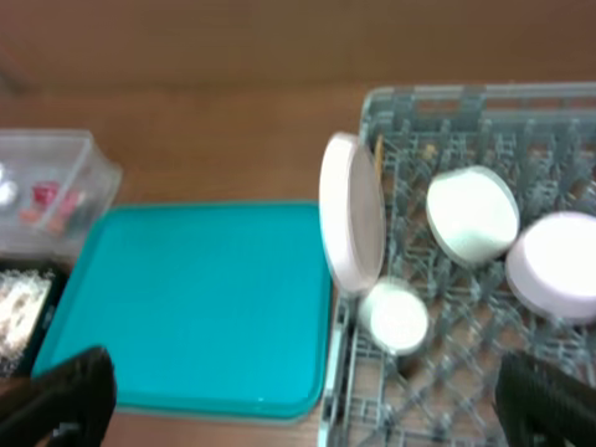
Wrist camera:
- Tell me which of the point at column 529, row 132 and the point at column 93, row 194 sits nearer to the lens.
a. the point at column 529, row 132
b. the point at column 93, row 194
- a
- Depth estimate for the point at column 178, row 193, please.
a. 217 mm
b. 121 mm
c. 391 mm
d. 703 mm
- d
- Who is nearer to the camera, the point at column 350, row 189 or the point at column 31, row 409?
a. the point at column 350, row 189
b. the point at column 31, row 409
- b
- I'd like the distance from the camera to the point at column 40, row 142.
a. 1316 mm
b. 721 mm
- b
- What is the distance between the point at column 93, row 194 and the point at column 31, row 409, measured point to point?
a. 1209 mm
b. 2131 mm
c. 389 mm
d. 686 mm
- d
